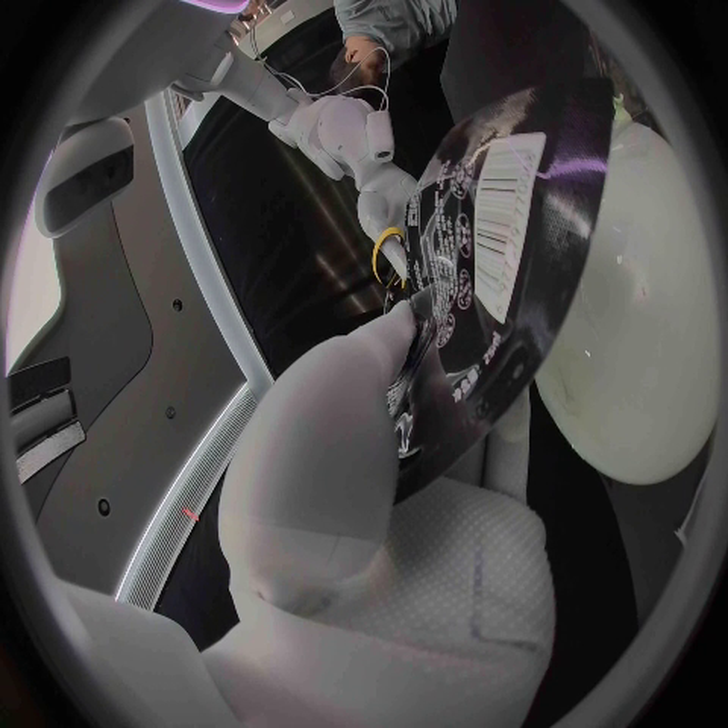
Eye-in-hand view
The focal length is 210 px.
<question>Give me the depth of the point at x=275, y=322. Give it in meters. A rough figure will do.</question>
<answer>Roughly 1.61 meters.</answer>
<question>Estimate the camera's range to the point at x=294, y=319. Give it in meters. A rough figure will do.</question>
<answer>Approximately 1.57 meters.</answer>
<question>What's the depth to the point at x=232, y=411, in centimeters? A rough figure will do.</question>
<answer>The point at x=232, y=411 sits about 143 centimeters away.</answer>
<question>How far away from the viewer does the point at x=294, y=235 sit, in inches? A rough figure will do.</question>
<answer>51 inches, roughly.</answer>
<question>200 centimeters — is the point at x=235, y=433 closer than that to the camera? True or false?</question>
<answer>true</answer>
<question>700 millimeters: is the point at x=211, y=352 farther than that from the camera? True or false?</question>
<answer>true</answer>
